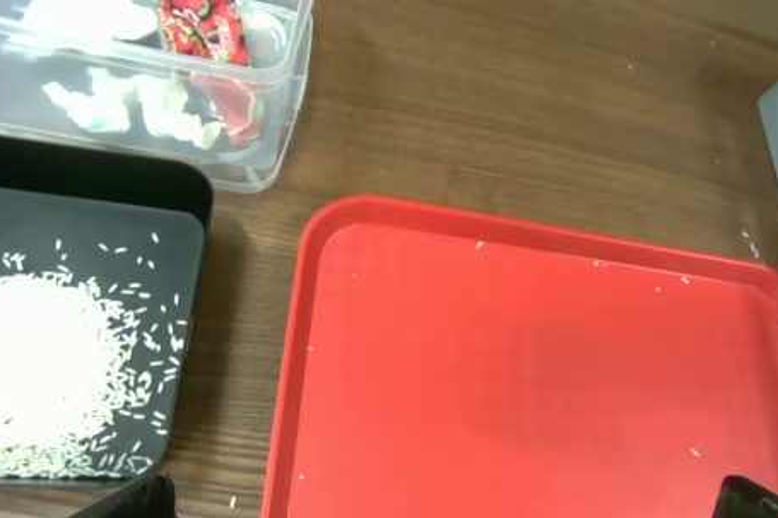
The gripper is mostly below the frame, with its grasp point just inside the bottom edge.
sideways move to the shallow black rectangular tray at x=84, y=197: 22.4 cm to the left.
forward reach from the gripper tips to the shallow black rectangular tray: 26.3 cm.
